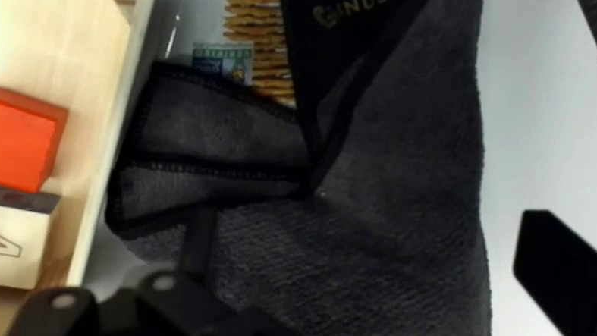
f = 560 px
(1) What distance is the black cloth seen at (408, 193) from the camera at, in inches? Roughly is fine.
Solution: 7
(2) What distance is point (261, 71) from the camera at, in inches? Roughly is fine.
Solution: 9
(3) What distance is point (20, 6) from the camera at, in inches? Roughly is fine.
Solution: 8
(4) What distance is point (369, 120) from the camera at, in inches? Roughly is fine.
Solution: 7
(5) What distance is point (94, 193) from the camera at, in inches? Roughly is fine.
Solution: 7
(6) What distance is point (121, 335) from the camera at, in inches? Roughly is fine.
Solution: 4
